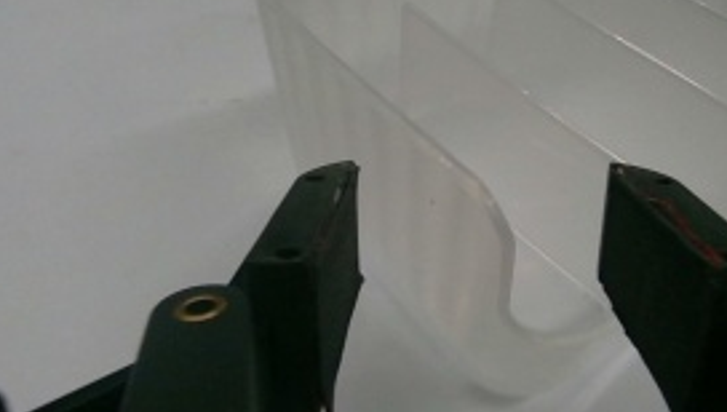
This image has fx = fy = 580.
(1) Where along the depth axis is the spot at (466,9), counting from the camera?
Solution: 24.5 cm
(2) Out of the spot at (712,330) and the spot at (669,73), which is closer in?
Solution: the spot at (712,330)
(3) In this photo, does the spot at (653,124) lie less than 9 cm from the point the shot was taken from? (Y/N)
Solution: N
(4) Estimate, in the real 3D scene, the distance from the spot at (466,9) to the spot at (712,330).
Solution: 20.4 cm
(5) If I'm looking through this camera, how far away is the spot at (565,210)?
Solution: 19.3 cm
